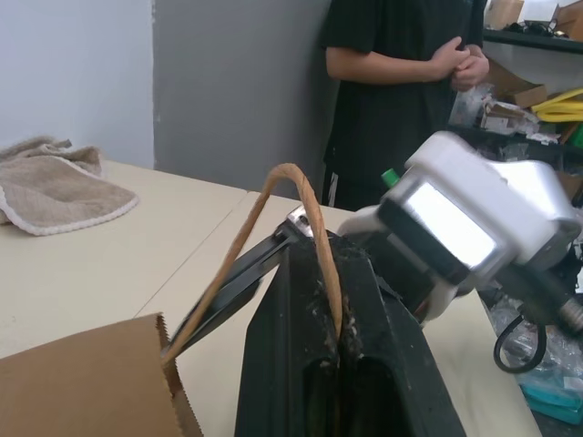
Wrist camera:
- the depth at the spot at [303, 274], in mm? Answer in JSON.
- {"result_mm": 69}
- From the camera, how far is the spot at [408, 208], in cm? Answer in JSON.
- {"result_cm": 11.6}
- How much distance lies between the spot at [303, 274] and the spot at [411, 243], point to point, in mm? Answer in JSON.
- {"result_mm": 62}
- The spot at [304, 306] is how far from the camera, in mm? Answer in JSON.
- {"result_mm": 63}
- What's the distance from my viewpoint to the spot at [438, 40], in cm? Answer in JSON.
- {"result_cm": 93.1}
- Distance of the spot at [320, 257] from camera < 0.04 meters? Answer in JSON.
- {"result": false}
